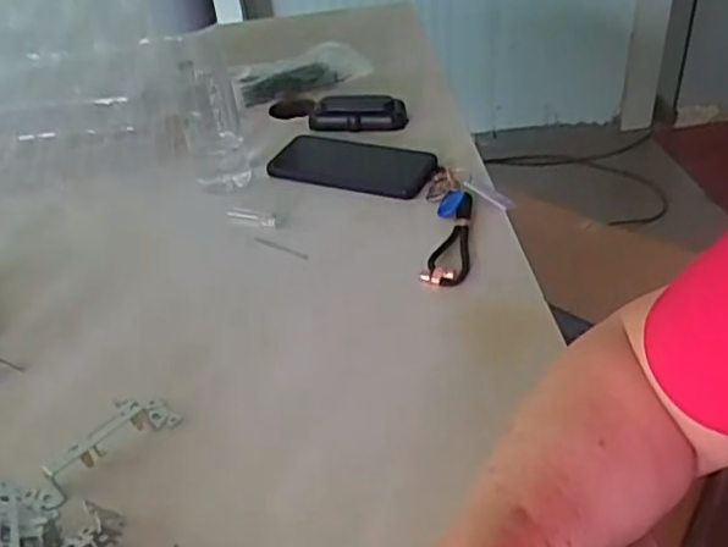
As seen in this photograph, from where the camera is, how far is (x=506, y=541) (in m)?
0.309

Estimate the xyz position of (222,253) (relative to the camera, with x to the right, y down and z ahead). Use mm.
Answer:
(-128, -18, 646)

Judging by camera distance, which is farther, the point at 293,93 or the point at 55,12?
the point at 293,93

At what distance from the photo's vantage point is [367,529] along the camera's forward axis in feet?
1.356

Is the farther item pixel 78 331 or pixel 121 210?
pixel 121 210

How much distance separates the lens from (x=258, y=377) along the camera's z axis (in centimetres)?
51.4

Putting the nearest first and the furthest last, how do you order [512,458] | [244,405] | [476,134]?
[512,458]
[244,405]
[476,134]

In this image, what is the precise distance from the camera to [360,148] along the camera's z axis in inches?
30.06

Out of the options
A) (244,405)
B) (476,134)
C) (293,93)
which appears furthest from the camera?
(476,134)

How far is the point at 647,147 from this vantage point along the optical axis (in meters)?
2.360

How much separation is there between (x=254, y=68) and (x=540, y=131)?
177.2 centimetres

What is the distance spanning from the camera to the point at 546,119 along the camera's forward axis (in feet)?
7.586

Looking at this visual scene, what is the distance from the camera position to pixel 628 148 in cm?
238.7

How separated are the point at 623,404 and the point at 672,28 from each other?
6.251 feet

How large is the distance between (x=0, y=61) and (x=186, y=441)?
1.408 feet

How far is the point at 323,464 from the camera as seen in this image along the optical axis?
442 mm

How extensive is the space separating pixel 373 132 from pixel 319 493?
1.549 ft

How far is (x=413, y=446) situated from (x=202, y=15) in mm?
402

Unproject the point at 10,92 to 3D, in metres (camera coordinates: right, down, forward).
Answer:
(-0.340, -0.174, 0.685)

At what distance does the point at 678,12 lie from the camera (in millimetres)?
1958

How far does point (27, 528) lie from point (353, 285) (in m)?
0.292

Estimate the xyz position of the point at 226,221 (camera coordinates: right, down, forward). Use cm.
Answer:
(-13.2, -5.0, 68.7)
